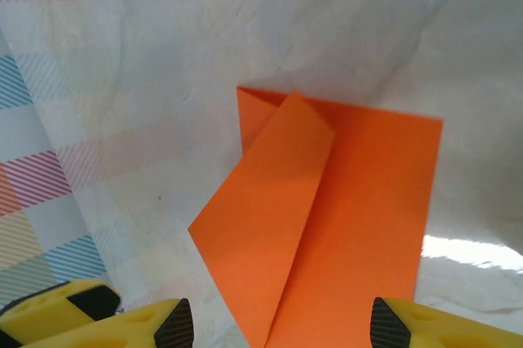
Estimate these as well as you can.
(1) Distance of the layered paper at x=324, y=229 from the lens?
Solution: about 147 mm
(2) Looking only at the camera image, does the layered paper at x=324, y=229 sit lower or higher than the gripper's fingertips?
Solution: higher
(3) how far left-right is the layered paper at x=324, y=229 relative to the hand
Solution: 19 mm right
